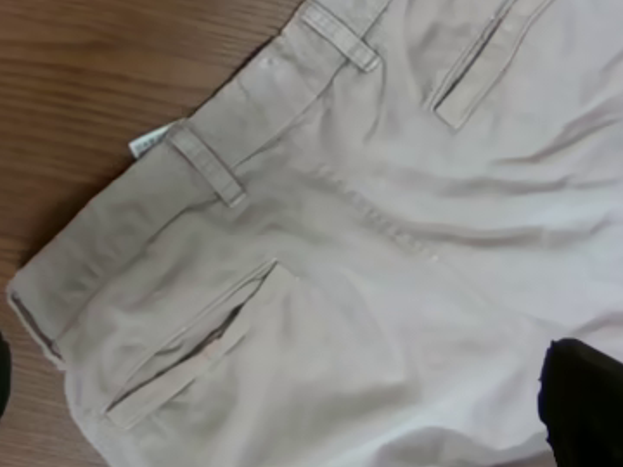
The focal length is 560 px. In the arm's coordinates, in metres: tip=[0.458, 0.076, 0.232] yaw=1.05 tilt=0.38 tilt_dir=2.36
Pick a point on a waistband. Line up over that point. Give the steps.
Waistband: pixel (182, 175)
Spot straight below the gripper: (236, 183)
Gap right in the image: about -0.032 m
Gap up in the image: about 0.005 m
Image right, in the arm's axes = (cos(yaw), sin(yaw)) = (cos(1.05), sin(1.05)) = (0.498, 0.867)
Image up, in the arm's axes = (-sin(yaw), cos(yaw)) = (-0.867, 0.498)
Move = gap right * image right + gap up * image up = -0.032 * (0.498, 0.867) + 0.005 * (-0.867, 0.498) = (-0.020, -0.025) m
Target = tip + move = (0.458, 0.076) + (-0.020, -0.025) = (0.438, 0.051) m
Distance to move = sqrt((-0.020)^2 + (-0.025)^2) = 0.032 m
Lined up already (within 0.02 m)? 0.032 >= 0.02, so no
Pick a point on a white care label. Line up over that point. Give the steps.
White care label: pixel (144, 142)
Spot straight below the gripper: (236, 183)
Gap right in the image: about -0.053 m
Gap up in the image: about 0.024 m
Image right, in the arm's axes = (cos(yaw), sin(yaw)) = (cos(1.05), sin(1.05)) = (0.498, 0.867)
Image up, in the arm's axes = (-sin(yaw), cos(yaw)) = (-0.867, 0.498)
Move = gap right * image right + gap up * image up = -0.053 * (0.498, 0.867) + 0.024 * (-0.867, 0.498) = (-0.047, -0.034) m
Target = tip + move = (0.458, 0.076) + (-0.047, -0.034) = (0.411, 0.042) m
Distance to move = sqrt((-0.047)^2 + (-0.034)^2) = 0.058 m
Lined up already (within 0.02 m)? 0.058 >= 0.02, so no
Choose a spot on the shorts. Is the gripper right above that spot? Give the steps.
Shorts: pixel (502, 166)
Spot straight below the gripper: (236, 183)
Gap right in the image: about 0.163 m
Gap up in the image: about 0.009 m
Image right, in the arm's axes = (cos(yaw), sin(yaw)) = (cos(1.05), sin(1.05)) = (0.498, 0.867)
Image up, in the arm's axes = (-sin(yaw), cos(yaw)) = (-0.867, 0.498)
Move = gap right * image right + gap up * image up = 0.163 * (0.498, 0.867) + 0.009 * (-0.867, 0.498) = (0.073, 0.146) m
Target = tip + move = (0.458, 0.076) + (0.073, 0.146) = (0.531, 0.222) m
Distance to move = sqrt(0.073^2 + 0.146^2) = 0.163 m
Lined up (within 0.02 m)? 0.163 >= 0.02, so no
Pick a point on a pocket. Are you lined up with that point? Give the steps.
Pocket: pixel (478, 70)
Spot straight below the gripper: (236, 183)
Gap right in the image: about 0.144 m
Gap up in the image: about 0.068 m
Image right, in the arm's axes = (cos(yaw), sin(yaw)) = (cos(1.05), sin(1.05)) = (0.498, 0.867)
Image up, in the arm's axes = (-sin(yaw), cos(yaw)) = (-0.867, 0.498)
Move = gap right * image right + gap up * image up = 0.144 * (0.498, 0.867) + 0.068 * (-0.867, 0.498) = (0.013, 0.159) m
Target = tip + move = (0.458, 0.076) + (0.013, 0.159) = (0.471, 0.235) m
Distance to move = sqrt(0.013^2 + 0.159^2) = 0.160 m
Lined up (within 0.02 m)? 0.160 >= 0.02, so no
